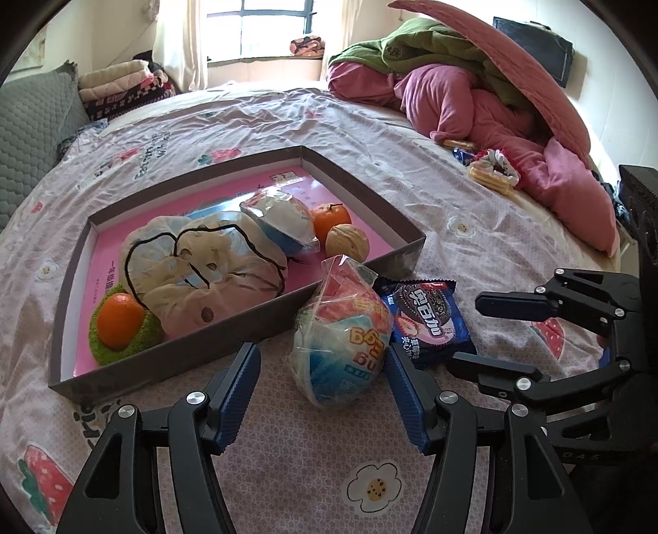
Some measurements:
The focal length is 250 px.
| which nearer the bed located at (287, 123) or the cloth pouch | The cloth pouch |
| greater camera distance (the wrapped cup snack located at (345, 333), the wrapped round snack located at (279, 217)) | The wrapped round snack |
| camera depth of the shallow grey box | 14.1 centimetres |
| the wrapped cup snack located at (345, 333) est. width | 4.5 centimetres |
